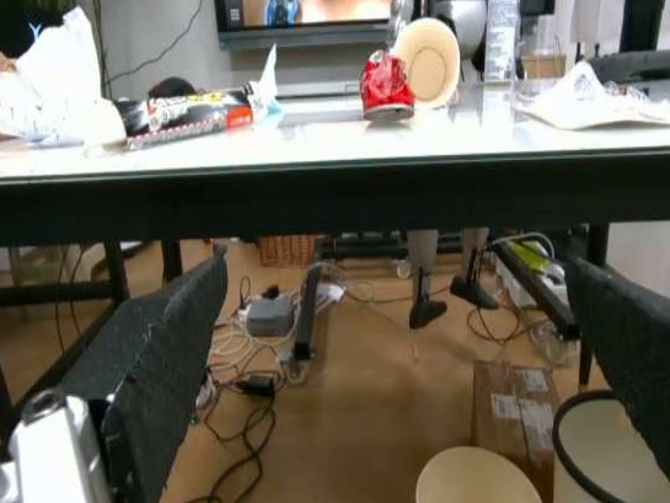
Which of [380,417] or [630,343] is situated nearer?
[630,343]

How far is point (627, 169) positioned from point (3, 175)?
46.0 centimetres

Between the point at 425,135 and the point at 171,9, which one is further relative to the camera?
the point at 171,9

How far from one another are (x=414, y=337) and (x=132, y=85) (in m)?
2.221

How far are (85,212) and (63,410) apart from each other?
0.298 m

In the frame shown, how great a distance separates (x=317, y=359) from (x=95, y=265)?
4.615ft

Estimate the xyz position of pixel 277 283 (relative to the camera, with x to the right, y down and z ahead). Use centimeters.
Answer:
(-29.7, 12.4, 209.5)

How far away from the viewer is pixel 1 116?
0.418m

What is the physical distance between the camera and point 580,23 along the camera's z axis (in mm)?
2041

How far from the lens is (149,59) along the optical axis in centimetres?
260.3

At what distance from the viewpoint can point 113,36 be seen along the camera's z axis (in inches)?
101.67

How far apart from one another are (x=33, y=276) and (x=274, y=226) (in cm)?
228.9

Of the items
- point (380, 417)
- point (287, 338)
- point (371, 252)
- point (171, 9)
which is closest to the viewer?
point (380, 417)

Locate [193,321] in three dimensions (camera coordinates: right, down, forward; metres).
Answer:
(-0.034, 0.013, 0.099)

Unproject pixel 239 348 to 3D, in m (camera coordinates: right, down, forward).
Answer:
(-0.385, 0.294, 1.629)

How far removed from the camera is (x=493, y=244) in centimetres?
195.8

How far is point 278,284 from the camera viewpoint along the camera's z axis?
2.074 metres

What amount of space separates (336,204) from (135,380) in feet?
0.759

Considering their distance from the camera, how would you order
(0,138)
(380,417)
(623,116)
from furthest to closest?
(380,417), (0,138), (623,116)

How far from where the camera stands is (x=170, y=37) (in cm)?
256.4

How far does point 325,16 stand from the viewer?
238.9 centimetres

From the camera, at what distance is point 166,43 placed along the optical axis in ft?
8.445

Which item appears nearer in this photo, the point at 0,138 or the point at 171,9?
the point at 0,138
